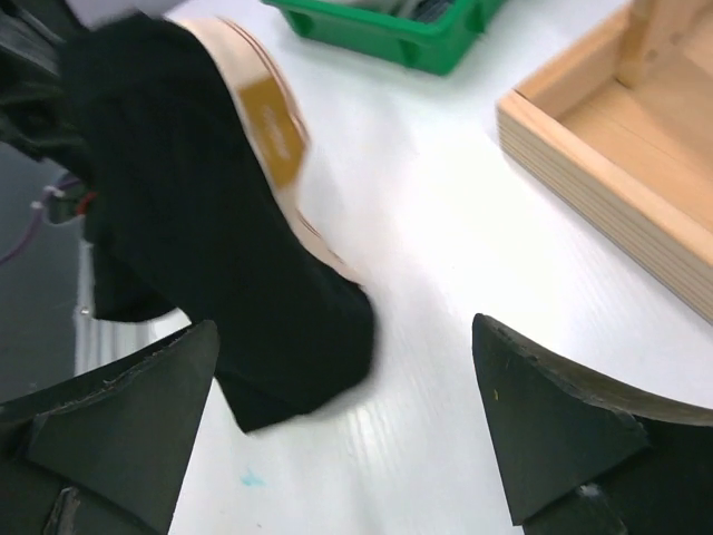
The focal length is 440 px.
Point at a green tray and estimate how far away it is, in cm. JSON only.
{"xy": [435, 47], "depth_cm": 36.7}
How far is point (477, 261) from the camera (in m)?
0.322
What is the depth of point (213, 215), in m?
0.217
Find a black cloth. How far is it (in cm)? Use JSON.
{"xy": [189, 217], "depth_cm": 21.3}
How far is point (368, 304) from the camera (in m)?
0.329
